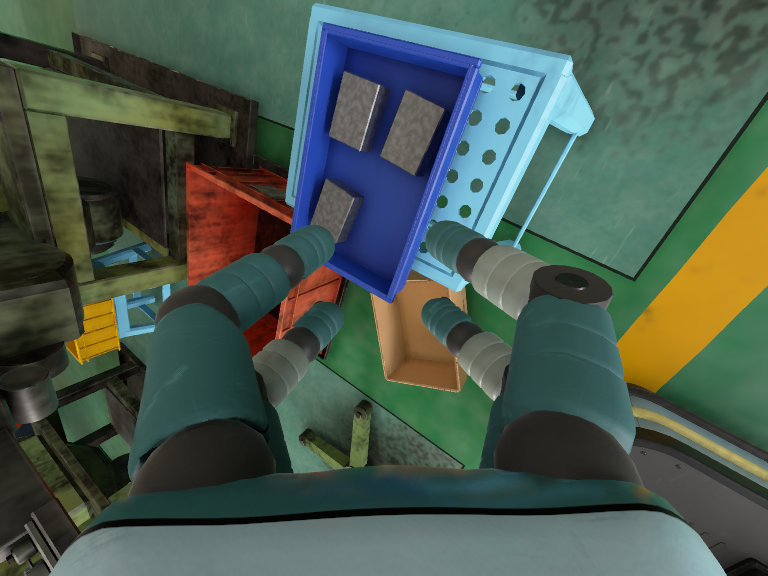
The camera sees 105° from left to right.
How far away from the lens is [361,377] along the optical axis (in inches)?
44.13

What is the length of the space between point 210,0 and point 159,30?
32.0 cm

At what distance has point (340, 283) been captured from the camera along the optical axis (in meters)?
1.020

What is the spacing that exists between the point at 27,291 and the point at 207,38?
0.953 m

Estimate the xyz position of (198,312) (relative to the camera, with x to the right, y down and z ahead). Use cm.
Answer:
(-4.1, 0.5, 6.6)

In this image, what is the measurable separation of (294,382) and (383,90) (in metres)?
0.334

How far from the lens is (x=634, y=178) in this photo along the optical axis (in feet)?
1.933

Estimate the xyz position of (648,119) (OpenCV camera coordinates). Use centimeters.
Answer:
(49.6, -31.6, 55.6)

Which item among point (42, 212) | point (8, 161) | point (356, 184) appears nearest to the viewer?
point (356, 184)

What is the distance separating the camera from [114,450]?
11.007 feet

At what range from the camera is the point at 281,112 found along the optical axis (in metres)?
0.952

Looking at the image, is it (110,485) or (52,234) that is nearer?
(52,234)

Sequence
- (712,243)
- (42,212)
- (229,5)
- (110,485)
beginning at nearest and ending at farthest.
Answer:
1. (712,243)
2. (42,212)
3. (229,5)
4. (110,485)

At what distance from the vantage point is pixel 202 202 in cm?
91.9

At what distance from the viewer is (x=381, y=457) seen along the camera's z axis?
1.190 meters

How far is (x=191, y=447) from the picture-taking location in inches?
1.64

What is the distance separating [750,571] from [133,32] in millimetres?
2274

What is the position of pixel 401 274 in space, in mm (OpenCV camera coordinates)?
(21, -16, 355)

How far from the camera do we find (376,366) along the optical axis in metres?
1.068

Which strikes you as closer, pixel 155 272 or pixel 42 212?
pixel 42 212

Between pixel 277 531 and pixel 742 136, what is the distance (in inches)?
33.04

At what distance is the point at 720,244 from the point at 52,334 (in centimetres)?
144.1
